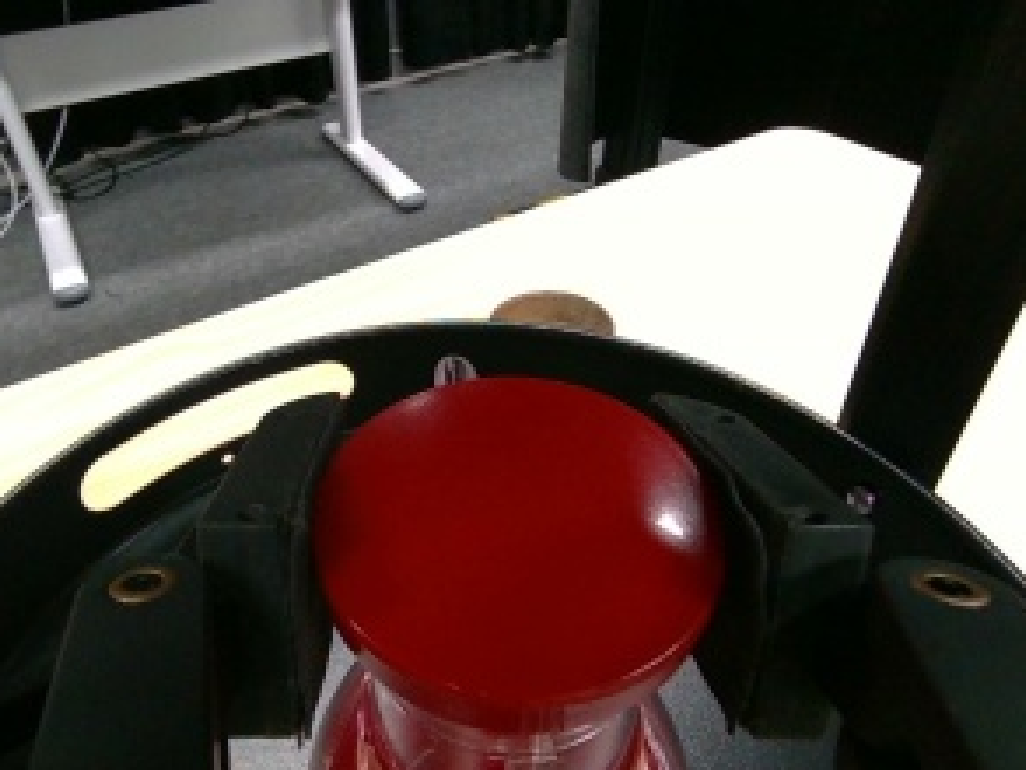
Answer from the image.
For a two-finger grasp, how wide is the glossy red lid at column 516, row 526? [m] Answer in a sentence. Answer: The width of the glossy red lid at column 516, row 526 is 0.043 metres.
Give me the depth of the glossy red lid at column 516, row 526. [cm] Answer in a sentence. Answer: The distance from the camera to the glossy red lid at column 516, row 526 is 8.1 centimetres.
